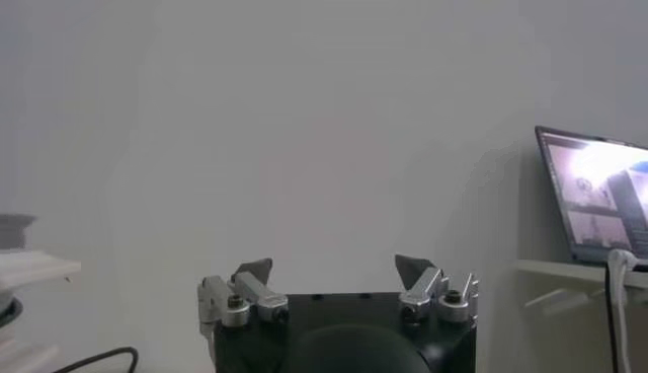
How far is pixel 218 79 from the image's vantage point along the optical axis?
51.9 centimetres

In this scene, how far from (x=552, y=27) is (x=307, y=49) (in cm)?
54.2

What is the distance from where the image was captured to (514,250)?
62.4 cm

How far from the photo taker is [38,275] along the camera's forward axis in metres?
0.207

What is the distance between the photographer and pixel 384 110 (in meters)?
0.587

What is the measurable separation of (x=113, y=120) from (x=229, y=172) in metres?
0.179

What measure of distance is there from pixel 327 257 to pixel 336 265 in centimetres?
1.9

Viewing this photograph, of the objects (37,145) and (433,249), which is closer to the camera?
(37,145)

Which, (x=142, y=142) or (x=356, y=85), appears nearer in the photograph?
(x=142, y=142)

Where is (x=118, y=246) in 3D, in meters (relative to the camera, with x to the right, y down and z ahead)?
(-0.298, 0.078, 0.476)

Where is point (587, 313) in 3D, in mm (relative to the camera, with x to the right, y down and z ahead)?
(395, 183, 499)

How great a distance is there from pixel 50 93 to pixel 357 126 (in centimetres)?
45.5

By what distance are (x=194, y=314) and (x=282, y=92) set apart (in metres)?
0.369

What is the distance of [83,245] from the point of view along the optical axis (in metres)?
0.465

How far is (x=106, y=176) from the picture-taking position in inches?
18.72

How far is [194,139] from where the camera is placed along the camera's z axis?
1.661 ft

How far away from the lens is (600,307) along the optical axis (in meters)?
0.476

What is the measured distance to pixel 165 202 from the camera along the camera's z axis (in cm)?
49.2

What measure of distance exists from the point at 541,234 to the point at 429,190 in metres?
0.250

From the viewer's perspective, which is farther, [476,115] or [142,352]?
[476,115]

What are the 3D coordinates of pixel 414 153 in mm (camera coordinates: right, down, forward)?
(158, -69, 596)
